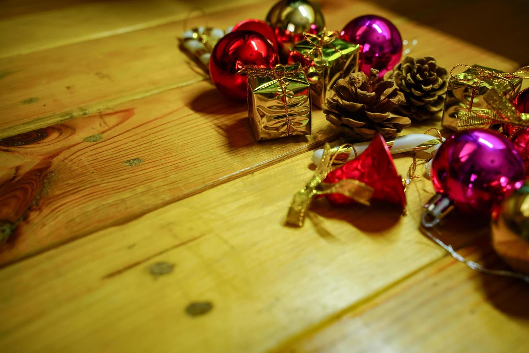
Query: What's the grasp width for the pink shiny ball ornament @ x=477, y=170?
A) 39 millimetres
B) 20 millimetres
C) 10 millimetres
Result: A)
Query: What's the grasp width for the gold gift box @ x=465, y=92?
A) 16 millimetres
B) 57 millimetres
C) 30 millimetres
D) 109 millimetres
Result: C)
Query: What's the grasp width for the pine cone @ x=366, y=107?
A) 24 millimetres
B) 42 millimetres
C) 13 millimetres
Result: B)
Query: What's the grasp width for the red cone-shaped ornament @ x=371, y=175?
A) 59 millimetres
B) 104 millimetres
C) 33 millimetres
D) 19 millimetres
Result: C)
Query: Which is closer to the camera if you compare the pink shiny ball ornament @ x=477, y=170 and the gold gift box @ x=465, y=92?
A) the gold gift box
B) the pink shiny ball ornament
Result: B)
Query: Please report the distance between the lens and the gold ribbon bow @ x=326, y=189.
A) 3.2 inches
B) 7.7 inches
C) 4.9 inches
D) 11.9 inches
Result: D)
